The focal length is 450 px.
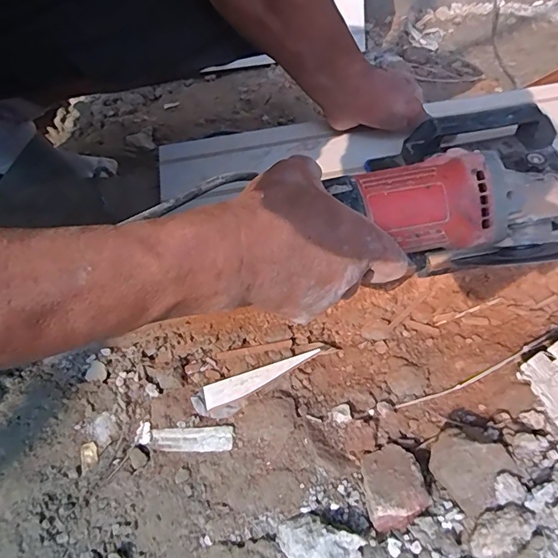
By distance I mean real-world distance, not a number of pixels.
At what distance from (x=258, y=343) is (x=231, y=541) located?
17.0 cm

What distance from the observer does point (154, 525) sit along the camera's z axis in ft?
1.183

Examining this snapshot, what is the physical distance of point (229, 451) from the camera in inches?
15.23

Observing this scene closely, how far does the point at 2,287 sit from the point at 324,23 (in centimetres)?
31.8

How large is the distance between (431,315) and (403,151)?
16.4 centimetres

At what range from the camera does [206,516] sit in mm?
359

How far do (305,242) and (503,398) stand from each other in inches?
9.84

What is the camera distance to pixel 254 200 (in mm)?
240

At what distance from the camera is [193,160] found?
466 millimetres

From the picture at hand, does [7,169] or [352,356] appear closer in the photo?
[352,356]

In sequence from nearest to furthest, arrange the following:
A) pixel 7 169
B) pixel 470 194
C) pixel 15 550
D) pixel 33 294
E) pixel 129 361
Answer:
pixel 33 294 → pixel 470 194 → pixel 15 550 → pixel 129 361 → pixel 7 169

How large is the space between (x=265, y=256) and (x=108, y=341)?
276mm

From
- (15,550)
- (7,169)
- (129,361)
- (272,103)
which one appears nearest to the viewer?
(15,550)

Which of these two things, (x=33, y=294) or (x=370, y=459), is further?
(x=370, y=459)

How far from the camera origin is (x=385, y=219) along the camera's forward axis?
11.62 inches

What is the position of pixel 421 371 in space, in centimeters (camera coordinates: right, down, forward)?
(13.0, 8.4, 41.4)

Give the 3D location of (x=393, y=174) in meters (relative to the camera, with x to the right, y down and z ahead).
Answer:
(0.078, -0.070, 0.306)

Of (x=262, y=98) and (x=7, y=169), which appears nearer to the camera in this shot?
(x=7, y=169)

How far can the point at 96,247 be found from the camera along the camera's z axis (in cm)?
20.7

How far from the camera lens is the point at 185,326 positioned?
0.452m

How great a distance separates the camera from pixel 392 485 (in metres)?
0.334

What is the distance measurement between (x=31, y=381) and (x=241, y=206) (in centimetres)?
32.4

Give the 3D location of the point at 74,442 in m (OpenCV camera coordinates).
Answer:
(-0.186, 0.149, 0.413)
